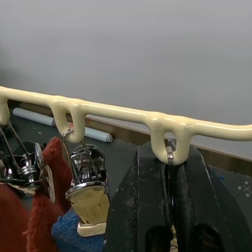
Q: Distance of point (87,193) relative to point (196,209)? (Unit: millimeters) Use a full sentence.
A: The straight-line distance between point (196,209) and point (87,193) is 67 millimeters.
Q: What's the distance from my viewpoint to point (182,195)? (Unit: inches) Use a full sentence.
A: Point (182,195) appears at a camera distance of 2.7 inches.
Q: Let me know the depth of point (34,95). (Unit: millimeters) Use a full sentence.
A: From where the picture was taken, point (34,95) is about 96 millimeters away.
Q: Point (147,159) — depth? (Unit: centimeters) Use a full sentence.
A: From the viewpoint of this photo, point (147,159) is 8.1 centimeters away.
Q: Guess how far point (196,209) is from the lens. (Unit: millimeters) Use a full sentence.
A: Point (196,209) has a depth from the camera of 62 millimeters.
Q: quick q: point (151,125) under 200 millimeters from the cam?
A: yes
